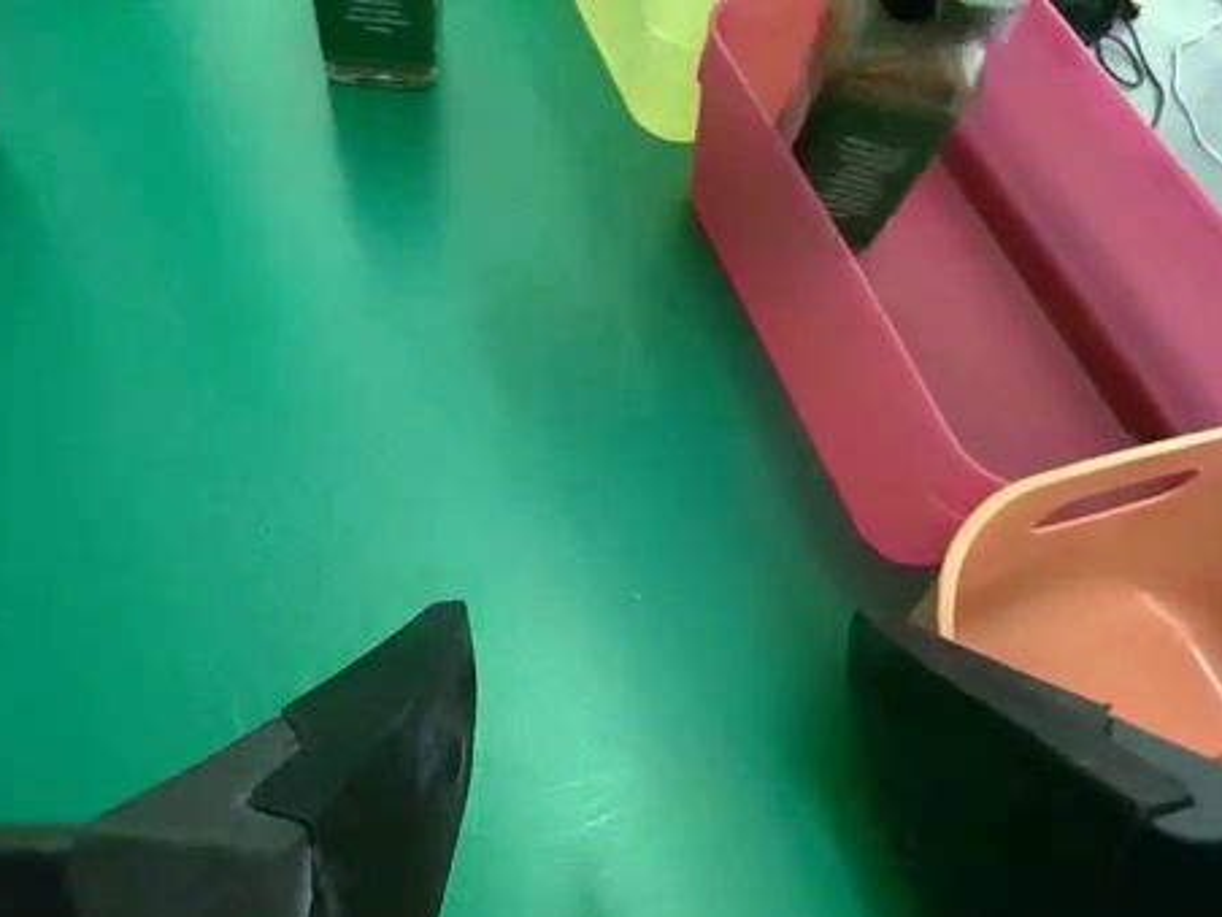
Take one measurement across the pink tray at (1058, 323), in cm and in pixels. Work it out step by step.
Physical span ≈ 13.8 cm
Opposite edges: (764, 341), (1156, 139)
Apparent span = sqrt((1156 - 764)^2 + (341 - 139)^2) = 441 px
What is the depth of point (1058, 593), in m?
0.255
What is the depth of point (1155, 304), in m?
0.284
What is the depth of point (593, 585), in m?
0.253
